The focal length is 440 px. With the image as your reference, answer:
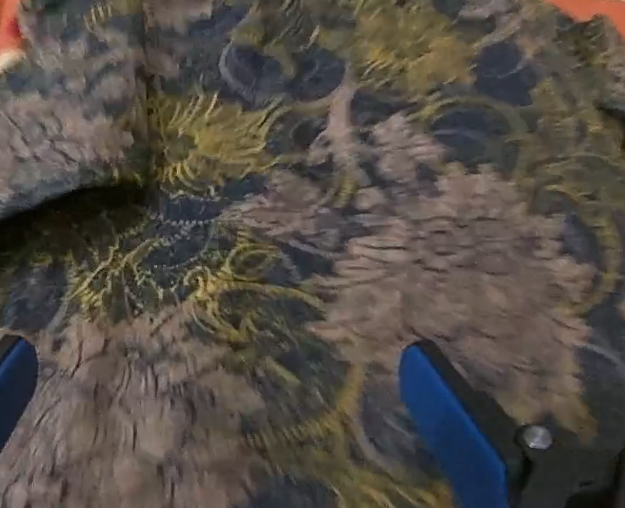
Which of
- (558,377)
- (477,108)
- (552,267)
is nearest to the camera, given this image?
(558,377)

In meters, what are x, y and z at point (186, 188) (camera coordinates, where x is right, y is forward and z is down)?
(-0.056, 0.187, -0.029)

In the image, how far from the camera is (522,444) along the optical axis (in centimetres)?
7.3

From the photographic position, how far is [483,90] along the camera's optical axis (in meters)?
0.237

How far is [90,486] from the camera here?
0.123 meters

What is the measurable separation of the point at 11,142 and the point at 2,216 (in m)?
0.046

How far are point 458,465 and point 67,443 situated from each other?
0.128 m

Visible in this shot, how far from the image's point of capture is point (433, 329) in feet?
0.545

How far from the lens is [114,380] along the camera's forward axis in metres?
0.142

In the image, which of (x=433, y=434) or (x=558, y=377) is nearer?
(x=433, y=434)

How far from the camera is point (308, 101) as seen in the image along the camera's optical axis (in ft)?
0.715

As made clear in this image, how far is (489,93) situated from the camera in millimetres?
236

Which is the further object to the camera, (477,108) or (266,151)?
(477,108)

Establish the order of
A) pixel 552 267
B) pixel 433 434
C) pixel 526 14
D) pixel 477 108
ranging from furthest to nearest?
pixel 526 14, pixel 477 108, pixel 552 267, pixel 433 434

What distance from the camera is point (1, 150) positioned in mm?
161

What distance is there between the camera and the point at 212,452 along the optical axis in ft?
0.450

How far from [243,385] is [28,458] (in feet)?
0.281

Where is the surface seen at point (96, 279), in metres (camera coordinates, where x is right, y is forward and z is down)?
(-0.085, 0.158, 0.011)

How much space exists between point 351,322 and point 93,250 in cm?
10.8

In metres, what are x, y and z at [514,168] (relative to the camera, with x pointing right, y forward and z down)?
(0.109, 0.211, -0.041)

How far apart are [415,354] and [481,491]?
4.3cm

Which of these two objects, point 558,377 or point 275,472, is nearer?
point 275,472

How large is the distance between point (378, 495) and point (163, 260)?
0.395 ft
